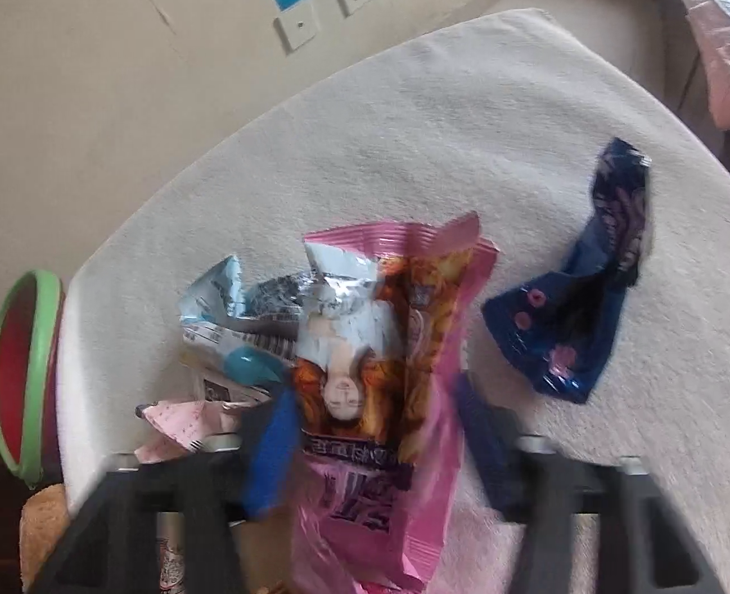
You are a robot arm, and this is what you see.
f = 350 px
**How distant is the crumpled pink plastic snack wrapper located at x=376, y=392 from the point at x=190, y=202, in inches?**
Roughly 8.4 inches.

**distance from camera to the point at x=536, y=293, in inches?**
Roughly 5.1 inches.

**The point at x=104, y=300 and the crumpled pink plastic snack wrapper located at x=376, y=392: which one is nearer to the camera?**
The crumpled pink plastic snack wrapper located at x=376, y=392.

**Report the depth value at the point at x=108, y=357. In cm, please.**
Roughly 21.0 centimetres.

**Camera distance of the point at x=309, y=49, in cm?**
Roughly 57.5 centimetres.

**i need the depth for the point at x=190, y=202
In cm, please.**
Roughly 23.6 centimetres.

